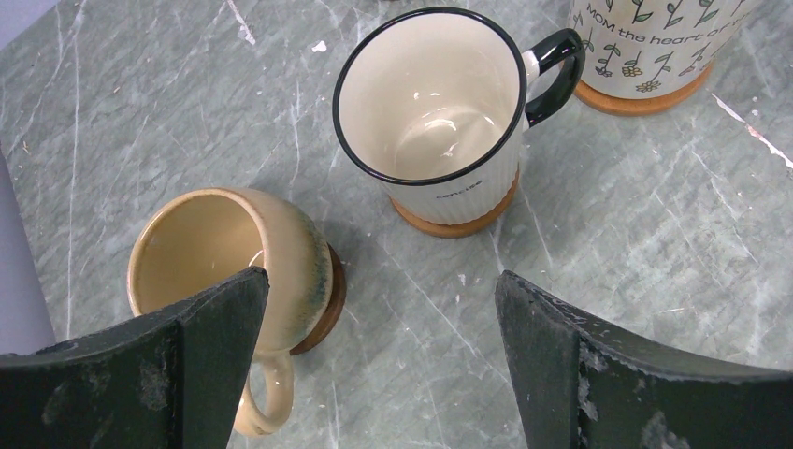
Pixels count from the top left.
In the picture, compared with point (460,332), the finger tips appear higher.
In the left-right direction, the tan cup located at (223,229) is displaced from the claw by 0.10 m left.
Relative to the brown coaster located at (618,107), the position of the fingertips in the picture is lower.
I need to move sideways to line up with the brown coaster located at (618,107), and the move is 0.15 m right.
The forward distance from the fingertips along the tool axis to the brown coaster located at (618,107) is 0.14 m.
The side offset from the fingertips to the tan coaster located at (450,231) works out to 0.04 m right.
